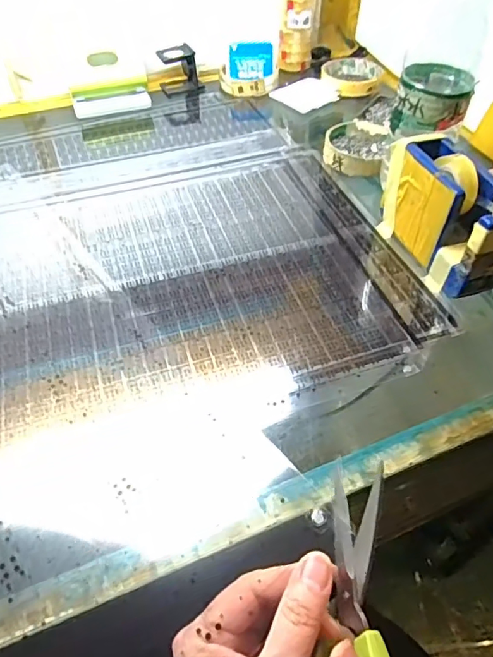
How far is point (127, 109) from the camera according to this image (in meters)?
0.649

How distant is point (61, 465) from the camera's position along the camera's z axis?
306 millimetres

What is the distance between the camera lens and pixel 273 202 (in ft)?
1.641

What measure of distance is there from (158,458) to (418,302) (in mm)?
245

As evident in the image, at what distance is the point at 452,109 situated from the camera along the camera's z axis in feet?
1.398

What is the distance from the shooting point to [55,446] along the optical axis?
1.034 feet

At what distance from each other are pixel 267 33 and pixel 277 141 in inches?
9.48

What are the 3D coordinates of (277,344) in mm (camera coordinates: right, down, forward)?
(24, 12, 372)

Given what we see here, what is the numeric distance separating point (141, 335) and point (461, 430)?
242 millimetres

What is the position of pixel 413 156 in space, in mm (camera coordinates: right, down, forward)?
(141, -145, 409)

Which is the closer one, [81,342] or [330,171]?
[81,342]

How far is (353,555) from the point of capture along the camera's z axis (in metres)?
0.245

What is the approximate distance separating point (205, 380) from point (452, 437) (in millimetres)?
175

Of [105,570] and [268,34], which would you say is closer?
[105,570]

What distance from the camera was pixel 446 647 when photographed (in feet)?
3.048

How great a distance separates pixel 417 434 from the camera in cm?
32.7

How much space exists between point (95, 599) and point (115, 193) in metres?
0.388

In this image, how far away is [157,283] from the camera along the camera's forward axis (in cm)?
41.8

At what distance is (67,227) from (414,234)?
328 millimetres

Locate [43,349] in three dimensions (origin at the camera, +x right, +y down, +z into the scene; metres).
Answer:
(-0.155, 0.016, 0.370)

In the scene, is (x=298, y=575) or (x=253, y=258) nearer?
(x=298, y=575)

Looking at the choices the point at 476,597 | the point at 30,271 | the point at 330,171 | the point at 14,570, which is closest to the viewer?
the point at 14,570

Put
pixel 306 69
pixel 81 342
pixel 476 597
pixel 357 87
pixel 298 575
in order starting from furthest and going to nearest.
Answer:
pixel 476 597 > pixel 306 69 > pixel 357 87 > pixel 81 342 > pixel 298 575
